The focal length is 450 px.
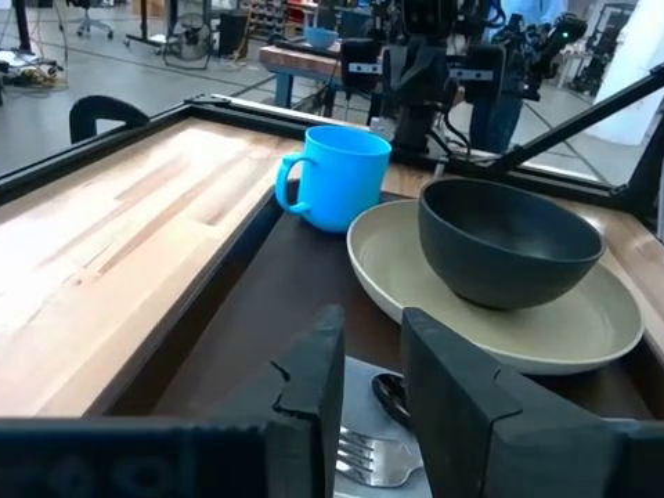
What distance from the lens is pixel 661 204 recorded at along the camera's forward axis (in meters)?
0.648

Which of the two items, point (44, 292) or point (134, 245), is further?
point (134, 245)

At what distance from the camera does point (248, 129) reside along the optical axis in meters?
0.743

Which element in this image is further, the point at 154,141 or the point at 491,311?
the point at 154,141

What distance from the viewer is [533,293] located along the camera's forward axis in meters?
0.325

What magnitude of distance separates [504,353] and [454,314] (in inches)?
3.10

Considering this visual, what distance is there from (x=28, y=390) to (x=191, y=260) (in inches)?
6.12

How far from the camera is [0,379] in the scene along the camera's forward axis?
0.246 m

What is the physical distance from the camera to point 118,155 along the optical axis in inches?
21.61

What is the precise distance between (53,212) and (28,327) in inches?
6.36

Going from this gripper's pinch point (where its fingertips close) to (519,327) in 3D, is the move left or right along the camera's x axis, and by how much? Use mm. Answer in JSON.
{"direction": "right", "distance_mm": 138}

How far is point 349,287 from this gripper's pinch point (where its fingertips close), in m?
0.266

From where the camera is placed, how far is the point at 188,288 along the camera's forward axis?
32.1cm

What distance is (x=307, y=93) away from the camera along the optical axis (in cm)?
219.3

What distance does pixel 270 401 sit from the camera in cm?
6.2

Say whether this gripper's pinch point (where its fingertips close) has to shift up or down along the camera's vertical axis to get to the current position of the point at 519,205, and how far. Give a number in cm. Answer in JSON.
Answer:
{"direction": "up", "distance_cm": 6.2}

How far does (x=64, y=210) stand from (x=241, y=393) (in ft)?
1.384

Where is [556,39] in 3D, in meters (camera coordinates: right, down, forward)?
(0.761, -0.709, 1.499)

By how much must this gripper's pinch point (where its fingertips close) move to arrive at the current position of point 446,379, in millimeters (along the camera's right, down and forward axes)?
(9, 3, -31)

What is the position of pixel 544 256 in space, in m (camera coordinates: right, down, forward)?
(0.188, 0.007, 0.393)

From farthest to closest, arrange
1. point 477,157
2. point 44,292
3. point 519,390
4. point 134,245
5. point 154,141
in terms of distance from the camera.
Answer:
1. point 477,157
2. point 154,141
3. point 134,245
4. point 44,292
5. point 519,390

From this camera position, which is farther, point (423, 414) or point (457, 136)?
point (457, 136)

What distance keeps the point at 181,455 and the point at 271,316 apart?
29.6cm

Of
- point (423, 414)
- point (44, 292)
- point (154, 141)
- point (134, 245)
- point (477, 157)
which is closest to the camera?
point (423, 414)

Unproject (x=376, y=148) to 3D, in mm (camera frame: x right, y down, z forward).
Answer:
(46, -103, 460)

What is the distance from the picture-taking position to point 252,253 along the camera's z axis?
399 millimetres

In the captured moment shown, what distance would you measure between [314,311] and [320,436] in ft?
0.892
